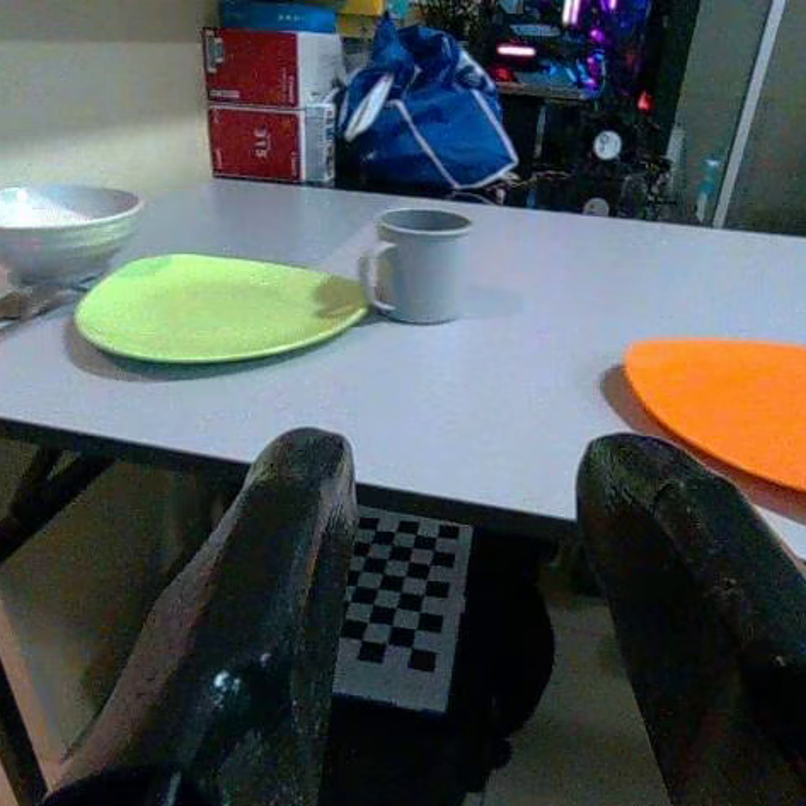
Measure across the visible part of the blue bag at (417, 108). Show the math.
Physical span ≈ 24.2 cm
Opposite edges: (338, 102), (501, 115)
Apparent span = √((501 − 338)² + (115 − 102)²) = 164 px
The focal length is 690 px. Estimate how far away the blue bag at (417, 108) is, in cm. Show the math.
Distance = focal length × physical span ÷ apparent span = 690 × 24.2 ÷ 164 = 101.8 cm
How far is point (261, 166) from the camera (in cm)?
101.6
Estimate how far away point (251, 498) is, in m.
0.08
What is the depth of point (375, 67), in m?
1.00
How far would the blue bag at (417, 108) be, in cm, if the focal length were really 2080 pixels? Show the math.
Distance = focal length × physical span ÷ apparent span = 2080 × 24.2 ÷ 164 = 306.9 cm
